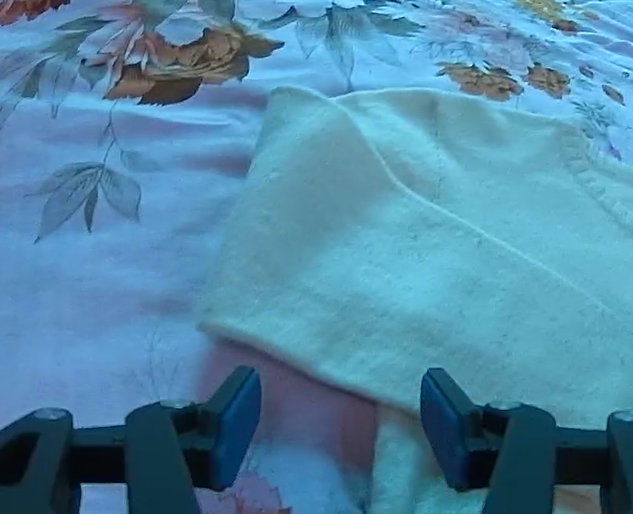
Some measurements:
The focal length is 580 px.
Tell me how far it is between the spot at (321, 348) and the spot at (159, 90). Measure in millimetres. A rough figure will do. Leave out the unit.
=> 194
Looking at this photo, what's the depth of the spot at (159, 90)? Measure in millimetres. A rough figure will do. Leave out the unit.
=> 322
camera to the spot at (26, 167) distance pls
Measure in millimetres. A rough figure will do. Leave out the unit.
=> 270
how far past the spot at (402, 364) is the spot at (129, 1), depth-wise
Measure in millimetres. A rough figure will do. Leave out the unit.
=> 161
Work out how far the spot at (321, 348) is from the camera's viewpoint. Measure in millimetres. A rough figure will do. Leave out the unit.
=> 216
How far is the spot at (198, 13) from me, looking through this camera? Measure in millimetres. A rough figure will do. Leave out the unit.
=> 379
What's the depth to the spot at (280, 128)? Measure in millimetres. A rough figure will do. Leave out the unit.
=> 274
